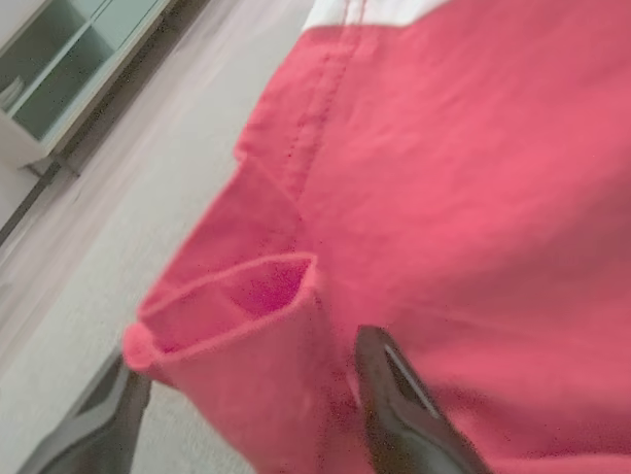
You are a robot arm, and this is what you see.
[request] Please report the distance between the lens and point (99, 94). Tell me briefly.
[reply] Around 2.06 meters.
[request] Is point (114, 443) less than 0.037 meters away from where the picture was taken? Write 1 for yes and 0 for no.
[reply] 0
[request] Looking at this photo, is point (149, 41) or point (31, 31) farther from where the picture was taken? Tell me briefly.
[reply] The more distant is point (149, 41).
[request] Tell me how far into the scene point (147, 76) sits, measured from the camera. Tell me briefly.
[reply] About 2.30 meters from the camera.
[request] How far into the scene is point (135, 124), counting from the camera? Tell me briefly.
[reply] I'd estimate 1.96 meters.
